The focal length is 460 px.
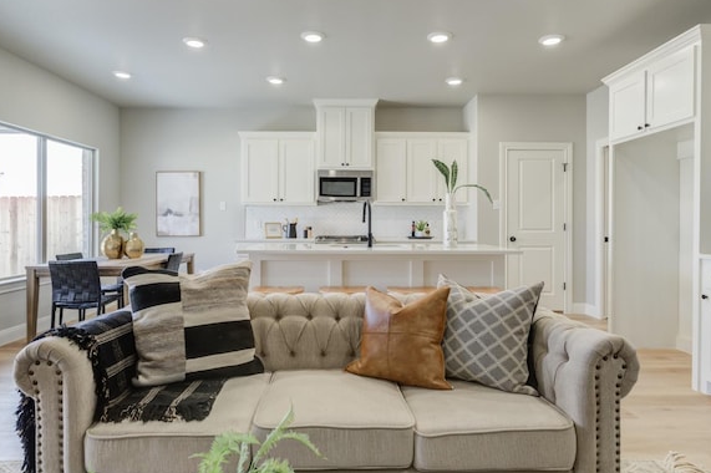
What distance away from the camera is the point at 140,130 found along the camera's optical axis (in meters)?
6.18

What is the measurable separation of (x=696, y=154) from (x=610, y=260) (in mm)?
1253

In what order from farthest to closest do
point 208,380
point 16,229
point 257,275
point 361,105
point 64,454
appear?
point 361,105 → point 16,229 → point 257,275 → point 208,380 → point 64,454

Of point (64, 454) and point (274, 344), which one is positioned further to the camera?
point (274, 344)

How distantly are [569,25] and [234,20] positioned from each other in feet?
8.54

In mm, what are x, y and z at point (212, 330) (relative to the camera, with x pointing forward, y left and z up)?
(1886, 588, -385)

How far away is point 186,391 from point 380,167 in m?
4.53

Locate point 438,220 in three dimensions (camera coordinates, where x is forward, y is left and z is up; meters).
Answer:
(6.22, -1.12, 0.21)

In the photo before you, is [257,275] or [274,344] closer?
[274,344]

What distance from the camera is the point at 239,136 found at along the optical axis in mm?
6039

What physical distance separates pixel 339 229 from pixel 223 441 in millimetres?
5480

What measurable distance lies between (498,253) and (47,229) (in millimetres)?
4614

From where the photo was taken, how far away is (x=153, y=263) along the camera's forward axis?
427cm

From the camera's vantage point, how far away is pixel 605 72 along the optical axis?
4769 millimetres

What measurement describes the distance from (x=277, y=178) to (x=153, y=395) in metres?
4.47

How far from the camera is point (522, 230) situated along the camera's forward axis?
5.65 meters

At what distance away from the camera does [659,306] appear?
4092mm

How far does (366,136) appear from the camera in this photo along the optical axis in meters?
5.77

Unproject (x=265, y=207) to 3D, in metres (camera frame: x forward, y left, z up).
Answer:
(6.23, 1.22, 0.40)

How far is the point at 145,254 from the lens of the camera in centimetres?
481

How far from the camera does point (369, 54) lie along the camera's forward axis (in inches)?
165

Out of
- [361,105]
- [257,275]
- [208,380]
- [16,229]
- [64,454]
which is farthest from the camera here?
[361,105]

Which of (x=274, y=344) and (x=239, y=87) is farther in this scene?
(x=239, y=87)
